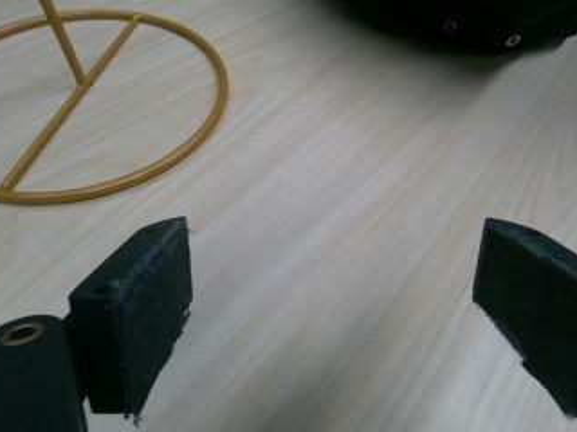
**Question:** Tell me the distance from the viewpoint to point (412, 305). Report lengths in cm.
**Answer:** 16.1cm

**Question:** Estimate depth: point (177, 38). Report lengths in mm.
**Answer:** 256mm

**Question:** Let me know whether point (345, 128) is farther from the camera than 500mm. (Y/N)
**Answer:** N

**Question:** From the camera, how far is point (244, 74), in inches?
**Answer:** 9.5in

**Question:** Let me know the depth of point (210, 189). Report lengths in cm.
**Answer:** 18.9cm

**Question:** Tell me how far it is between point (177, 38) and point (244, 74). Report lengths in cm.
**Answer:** 5.6cm

